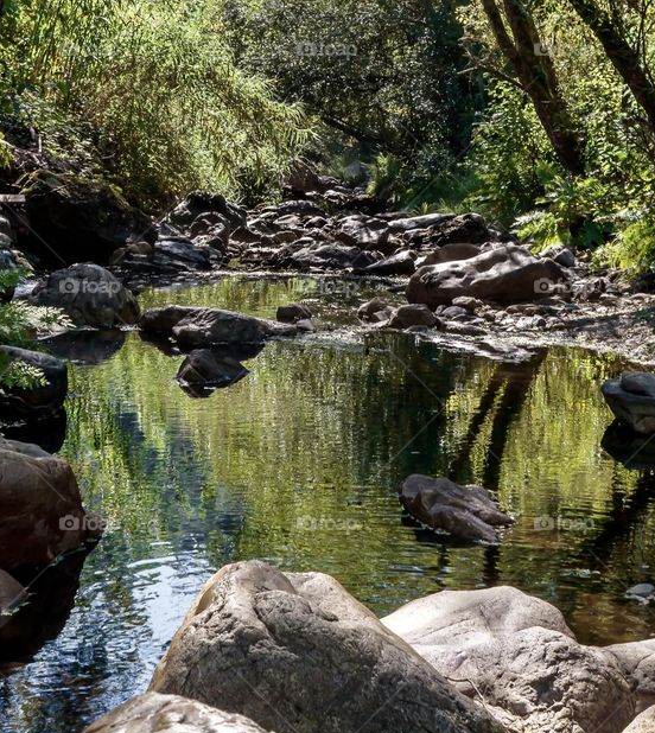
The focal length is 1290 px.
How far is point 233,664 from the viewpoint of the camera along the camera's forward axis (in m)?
4.43

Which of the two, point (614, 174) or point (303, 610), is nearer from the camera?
point (303, 610)

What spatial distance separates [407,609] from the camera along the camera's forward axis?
20.6ft

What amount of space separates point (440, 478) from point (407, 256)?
12359 millimetres

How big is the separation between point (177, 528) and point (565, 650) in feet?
11.0

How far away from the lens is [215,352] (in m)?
13.6

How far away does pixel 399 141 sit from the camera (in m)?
32.6

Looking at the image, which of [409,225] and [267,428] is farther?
[409,225]

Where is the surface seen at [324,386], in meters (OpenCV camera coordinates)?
(-0.03, 0.19, 12.35)

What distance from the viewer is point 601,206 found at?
16518 mm

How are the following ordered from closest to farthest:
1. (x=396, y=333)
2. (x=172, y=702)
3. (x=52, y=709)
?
(x=172, y=702) → (x=52, y=709) → (x=396, y=333)

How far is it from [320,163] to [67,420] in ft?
85.1

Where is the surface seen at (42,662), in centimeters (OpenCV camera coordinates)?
(-135, 140, 614)

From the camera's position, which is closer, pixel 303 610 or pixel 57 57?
pixel 303 610

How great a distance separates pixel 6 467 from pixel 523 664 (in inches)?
130

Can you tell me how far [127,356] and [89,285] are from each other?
2140 mm

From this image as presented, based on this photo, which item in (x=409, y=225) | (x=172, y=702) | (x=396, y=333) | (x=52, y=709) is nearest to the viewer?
(x=172, y=702)

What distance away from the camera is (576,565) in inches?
298

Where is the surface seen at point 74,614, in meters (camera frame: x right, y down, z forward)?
(-1.32, 1.29, 6.73)

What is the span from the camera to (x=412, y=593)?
7.01 meters

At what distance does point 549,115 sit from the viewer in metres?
18.9

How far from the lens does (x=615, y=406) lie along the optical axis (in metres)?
10.6

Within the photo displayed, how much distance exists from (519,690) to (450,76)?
26.4 metres
